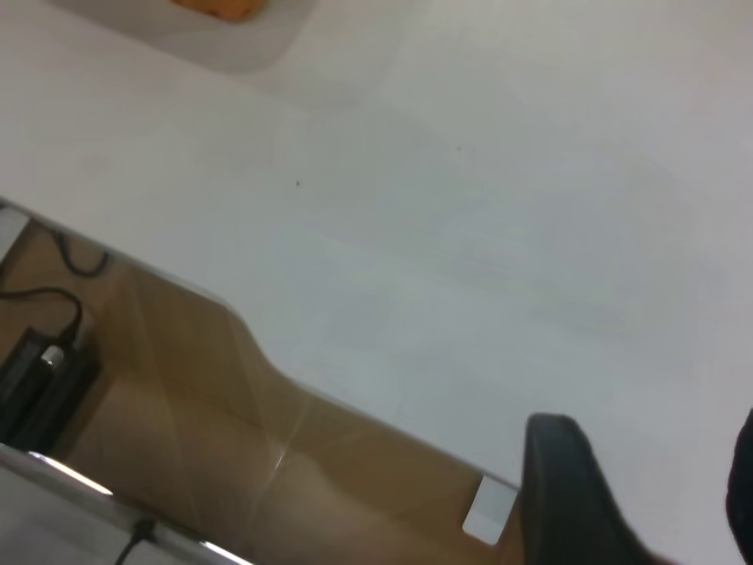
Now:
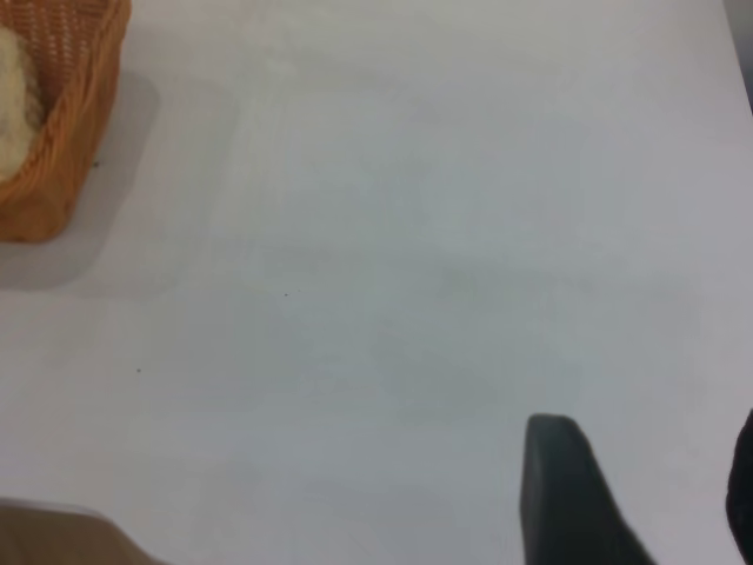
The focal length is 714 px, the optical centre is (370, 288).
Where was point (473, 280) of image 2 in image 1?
[668, 189]
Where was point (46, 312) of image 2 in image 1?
[222, 98]
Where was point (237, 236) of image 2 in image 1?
[427, 69]
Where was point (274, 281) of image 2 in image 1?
[452, 130]
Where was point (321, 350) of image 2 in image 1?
[480, 217]
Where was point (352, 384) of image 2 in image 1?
[501, 261]
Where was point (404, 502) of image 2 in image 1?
[519, 393]
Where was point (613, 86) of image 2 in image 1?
out of view
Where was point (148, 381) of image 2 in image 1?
[303, 198]
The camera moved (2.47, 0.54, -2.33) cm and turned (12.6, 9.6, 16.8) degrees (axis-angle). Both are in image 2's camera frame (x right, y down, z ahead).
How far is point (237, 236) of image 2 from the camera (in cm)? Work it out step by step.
Same point in image 1: (427, 69)
Lens distortion: small
Corrected for the turn = (427, 69) rotated by (-12.6, -9.6, -16.8) degrees = (267, 240)
Disparity in x = 267 − 237 = 30 px
Pixels from centre = 267 − 370 = -103 px
Depth = (focal length × move right − pixels from centre × move ahead) / disparity = (714 × 2.47 − (-103) × (-2.33)) / 30 = (1763.58 − 239.99) / 30 = 1523.59 / 30 = 50.8 cm
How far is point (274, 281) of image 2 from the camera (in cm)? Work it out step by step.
Same point in image 1: (452, 130)
Lens distortion: small
Corrected for the turn = (452, 130) rotated by (-12.6, -9.6, -16.8) degrees = (307, 289)
Disparity in x = 307 − 274 = 33 px
Pixels from centre = 307 − 370 = -63 px
Depth = (focal length × move right − pixels from centre × move ahead) / disparity = (714 × 2.47 − (-63) × (-2.33)) / 33 = (1763.58 − 146.79) / 33 = 1616.79 / 33 = 49.0 cm
